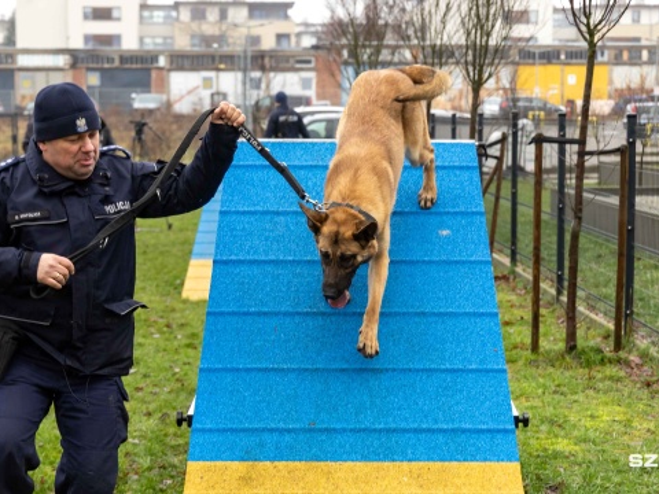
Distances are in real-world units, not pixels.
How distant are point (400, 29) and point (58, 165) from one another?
14.8 meters

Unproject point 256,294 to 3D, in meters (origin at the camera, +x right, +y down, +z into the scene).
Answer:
(-0.42, 0.27, 6.16)

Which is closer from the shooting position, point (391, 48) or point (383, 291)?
point (383, 291)

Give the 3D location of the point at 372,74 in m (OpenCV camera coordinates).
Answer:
(0.31, -1.22, 7.58)

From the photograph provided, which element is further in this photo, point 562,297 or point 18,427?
point 562,297

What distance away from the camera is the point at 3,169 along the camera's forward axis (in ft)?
13.8

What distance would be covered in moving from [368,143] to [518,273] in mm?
6998

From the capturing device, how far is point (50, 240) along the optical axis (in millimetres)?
4127

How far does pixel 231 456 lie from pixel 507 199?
405 inches

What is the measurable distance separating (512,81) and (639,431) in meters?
21.6

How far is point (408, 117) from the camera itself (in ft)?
23.8

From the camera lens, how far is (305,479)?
17.3 feet

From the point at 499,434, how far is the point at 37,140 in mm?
2670

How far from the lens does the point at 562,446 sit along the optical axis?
21.0ft

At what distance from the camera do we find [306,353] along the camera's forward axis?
582 cm

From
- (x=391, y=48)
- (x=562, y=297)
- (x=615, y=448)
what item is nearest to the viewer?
(x=615, y=448)

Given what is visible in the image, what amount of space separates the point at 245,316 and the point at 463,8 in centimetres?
1031

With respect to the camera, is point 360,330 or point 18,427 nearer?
point 18,427

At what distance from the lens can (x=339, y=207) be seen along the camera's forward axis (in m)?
5.65

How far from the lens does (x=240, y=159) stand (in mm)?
7165

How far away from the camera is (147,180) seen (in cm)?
462

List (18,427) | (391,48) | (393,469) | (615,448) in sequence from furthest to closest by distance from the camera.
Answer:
(391,48), (615,448), (393,469), (18,427)

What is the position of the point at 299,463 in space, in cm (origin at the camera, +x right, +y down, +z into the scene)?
(-15, 107, 532)
